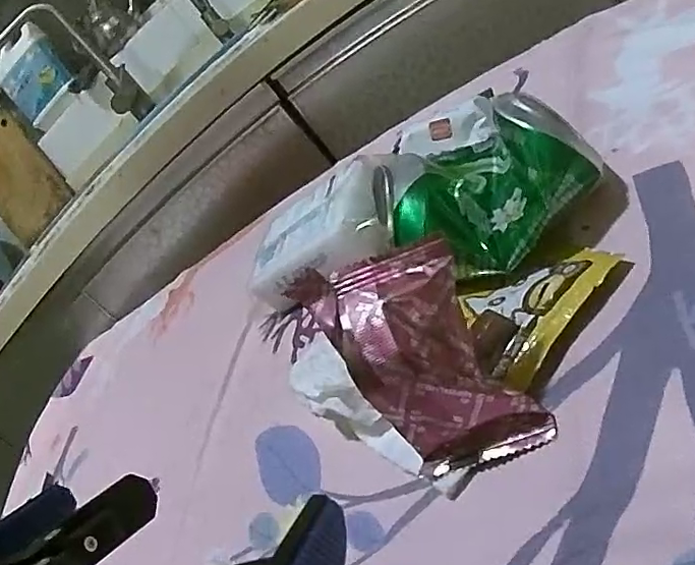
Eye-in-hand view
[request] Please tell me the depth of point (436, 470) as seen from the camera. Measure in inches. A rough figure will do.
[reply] It's 9 inches away.
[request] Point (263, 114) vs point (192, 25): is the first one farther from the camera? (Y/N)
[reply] N.
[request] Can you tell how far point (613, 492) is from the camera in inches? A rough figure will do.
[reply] About 7 inches.
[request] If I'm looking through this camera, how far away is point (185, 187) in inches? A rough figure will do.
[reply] About 30 inches from the camera.
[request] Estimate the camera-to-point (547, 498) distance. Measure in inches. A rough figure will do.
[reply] 7 inches, roughly.
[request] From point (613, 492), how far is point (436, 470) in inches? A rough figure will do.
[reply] Close to 3 inches.
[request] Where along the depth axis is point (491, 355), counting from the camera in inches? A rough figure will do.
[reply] Its depth is about 9 inches.
